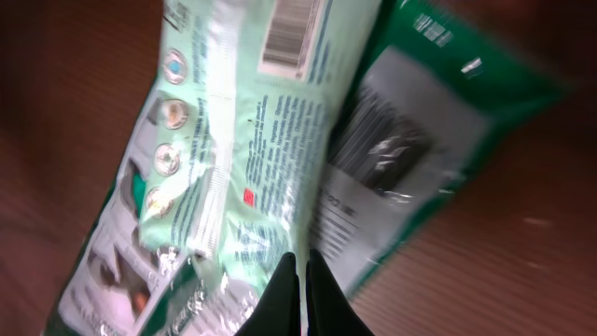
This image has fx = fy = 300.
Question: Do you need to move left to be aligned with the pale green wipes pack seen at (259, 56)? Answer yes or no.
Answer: yes

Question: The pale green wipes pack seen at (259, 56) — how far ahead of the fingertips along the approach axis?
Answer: 0.036 metres

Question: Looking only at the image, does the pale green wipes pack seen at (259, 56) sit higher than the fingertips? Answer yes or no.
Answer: yes

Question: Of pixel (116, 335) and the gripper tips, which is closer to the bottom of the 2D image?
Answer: pixel (116, 335)

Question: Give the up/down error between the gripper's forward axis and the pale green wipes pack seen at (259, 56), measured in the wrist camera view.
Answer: 0.063 metres up

